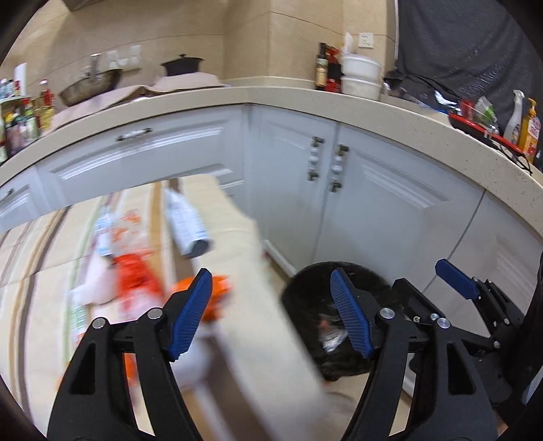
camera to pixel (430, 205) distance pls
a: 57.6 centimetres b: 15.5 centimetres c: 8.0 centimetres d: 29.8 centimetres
d
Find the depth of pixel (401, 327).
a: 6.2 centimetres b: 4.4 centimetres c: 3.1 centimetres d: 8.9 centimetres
a
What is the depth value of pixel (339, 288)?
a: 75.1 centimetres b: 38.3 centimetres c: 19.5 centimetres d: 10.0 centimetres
d
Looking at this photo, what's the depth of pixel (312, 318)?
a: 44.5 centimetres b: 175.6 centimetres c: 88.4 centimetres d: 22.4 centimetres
a
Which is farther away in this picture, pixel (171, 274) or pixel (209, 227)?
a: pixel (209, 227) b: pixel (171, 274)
a
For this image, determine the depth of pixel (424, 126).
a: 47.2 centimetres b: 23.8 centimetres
b
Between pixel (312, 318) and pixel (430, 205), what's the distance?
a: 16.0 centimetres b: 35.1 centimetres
b
